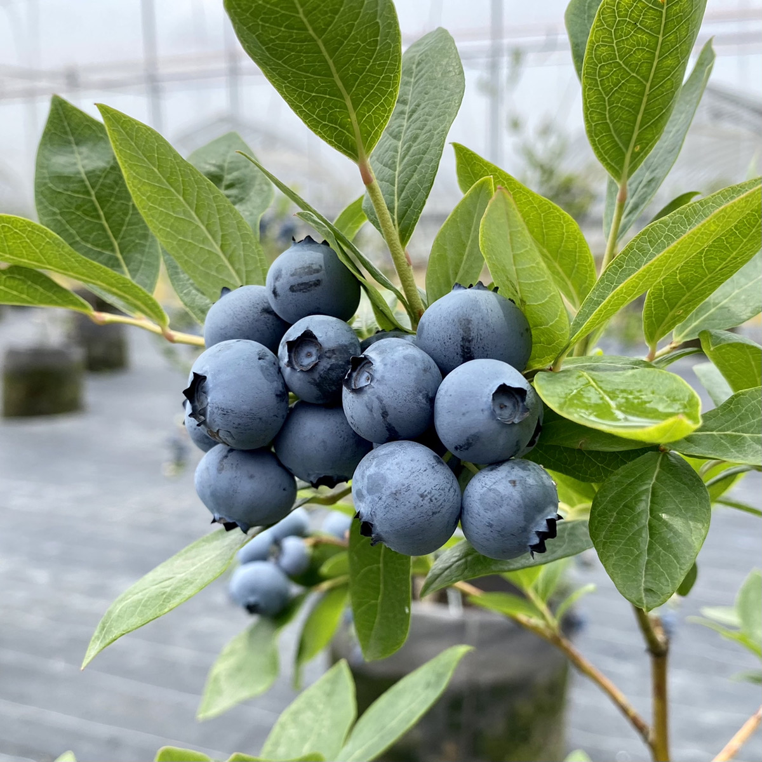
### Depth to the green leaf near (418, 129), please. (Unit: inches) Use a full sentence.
The green leaf near (418, 129) lies at roughly 8.5 in from the camera.

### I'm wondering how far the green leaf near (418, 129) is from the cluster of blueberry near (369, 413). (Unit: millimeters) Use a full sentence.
The distance from the cluster of blueberry near (369, 413) to the green leaf near (418, 129) is 61 mm.

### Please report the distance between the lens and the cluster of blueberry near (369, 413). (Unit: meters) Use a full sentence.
The camera is separated from the cluster of blueberry near (369, 413) by 0.186 m.

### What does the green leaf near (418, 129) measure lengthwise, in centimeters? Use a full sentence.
The estimated length of the green leaf near (418, 129) is 4.1 cm.

